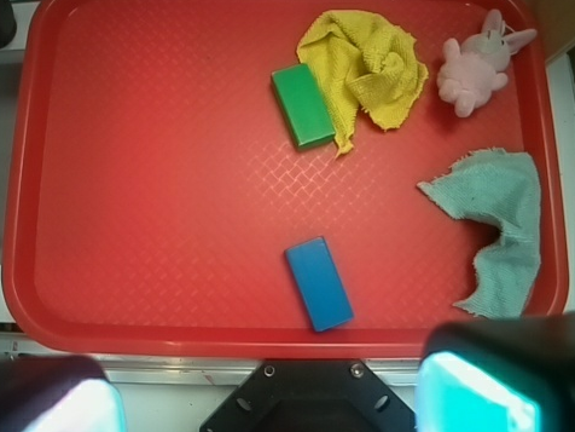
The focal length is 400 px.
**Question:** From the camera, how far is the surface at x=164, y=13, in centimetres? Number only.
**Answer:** 30.5

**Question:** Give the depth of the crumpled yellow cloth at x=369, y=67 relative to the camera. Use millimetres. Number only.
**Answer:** 282

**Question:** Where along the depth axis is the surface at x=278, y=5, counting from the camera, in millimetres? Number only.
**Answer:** 312

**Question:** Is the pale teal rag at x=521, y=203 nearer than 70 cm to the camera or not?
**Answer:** yes

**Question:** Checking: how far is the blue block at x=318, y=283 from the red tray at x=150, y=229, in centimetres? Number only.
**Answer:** 12.5

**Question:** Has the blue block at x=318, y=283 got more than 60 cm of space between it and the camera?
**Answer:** no

